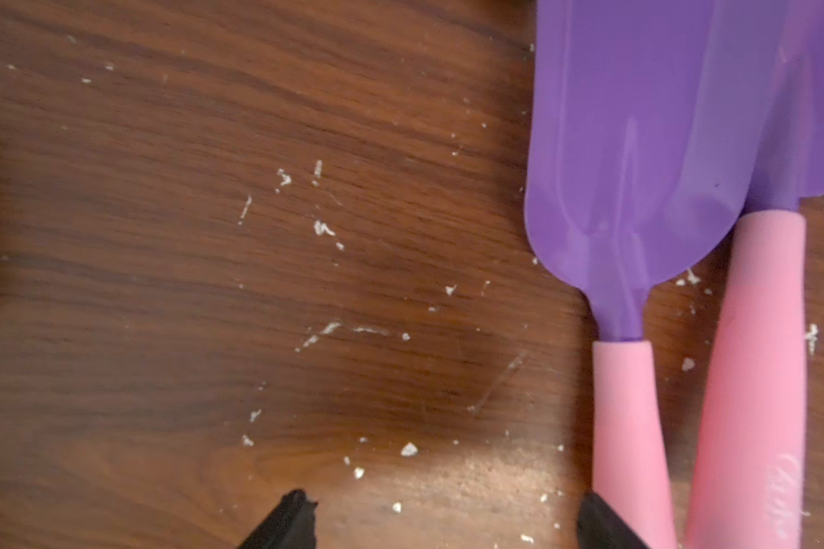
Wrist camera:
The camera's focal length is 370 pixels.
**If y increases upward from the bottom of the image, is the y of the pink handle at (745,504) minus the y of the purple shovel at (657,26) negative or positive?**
Negative

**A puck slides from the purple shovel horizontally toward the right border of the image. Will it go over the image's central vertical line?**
No

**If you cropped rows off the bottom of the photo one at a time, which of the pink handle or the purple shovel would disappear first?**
The pink handle

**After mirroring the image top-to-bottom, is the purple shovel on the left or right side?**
Right

